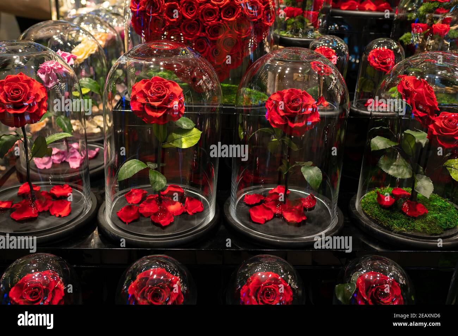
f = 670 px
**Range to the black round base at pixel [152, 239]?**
~94.8 centimeters

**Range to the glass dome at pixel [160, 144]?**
~97.0 centimeters

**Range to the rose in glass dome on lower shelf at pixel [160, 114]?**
~91.8 centimeters

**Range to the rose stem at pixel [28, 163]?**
~100.2 centimeters

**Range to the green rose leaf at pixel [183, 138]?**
~97.1 centimeters

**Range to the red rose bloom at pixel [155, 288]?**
~84.5 centimeters

